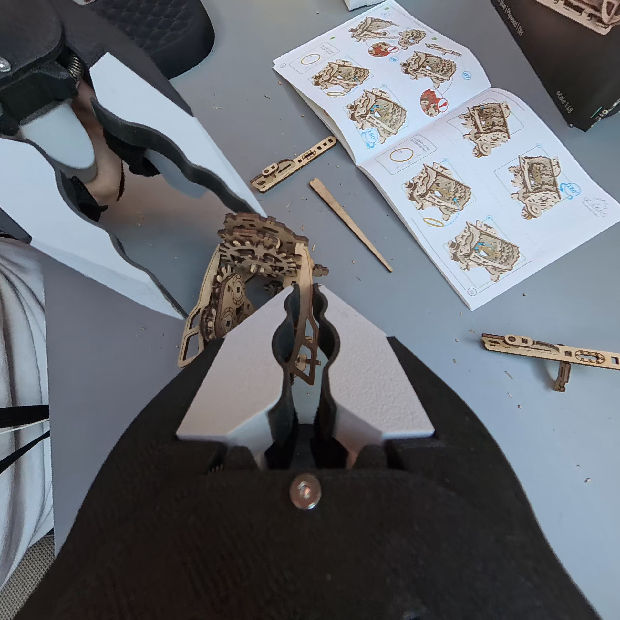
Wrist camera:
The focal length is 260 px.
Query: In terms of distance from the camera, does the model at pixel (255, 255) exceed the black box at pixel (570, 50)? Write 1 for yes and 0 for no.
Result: 0
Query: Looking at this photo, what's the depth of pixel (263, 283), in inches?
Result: It's about 8.1 in away.
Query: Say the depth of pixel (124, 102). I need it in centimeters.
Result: Roughly 12.2 cm from the viewpoint.
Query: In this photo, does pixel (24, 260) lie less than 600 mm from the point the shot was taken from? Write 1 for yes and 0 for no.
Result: 1
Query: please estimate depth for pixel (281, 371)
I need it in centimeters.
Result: 8.1 cm.
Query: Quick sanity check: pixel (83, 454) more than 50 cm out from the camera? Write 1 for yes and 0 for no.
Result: 0
